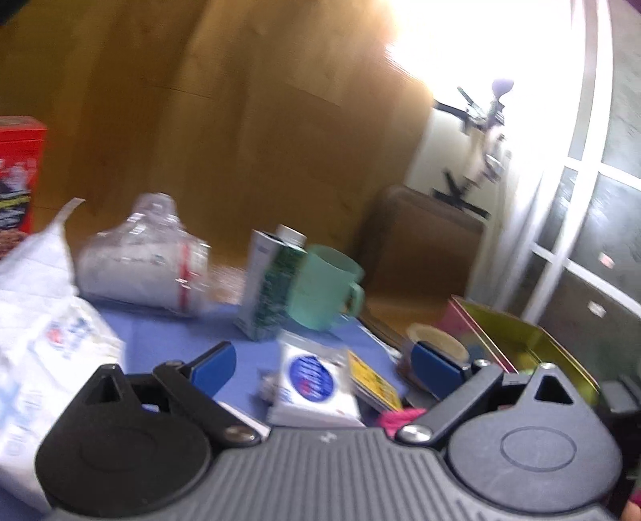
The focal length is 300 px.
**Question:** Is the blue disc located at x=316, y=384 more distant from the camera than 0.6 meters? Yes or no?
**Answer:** no

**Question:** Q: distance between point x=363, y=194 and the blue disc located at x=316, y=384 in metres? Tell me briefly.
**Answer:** The distance separating point x=363, y=194 and the blue disc located at x=316, y=384 is roughly 0.336 meters.

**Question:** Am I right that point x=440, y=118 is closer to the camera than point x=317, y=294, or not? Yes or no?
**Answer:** no

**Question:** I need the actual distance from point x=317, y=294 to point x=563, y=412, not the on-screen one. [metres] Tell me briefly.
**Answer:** The vector from point x=317, y=294 to point x=563, y=412 has a length of 0.348 meters.

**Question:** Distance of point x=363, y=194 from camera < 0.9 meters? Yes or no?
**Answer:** yes

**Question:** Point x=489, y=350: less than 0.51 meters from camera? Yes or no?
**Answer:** yes

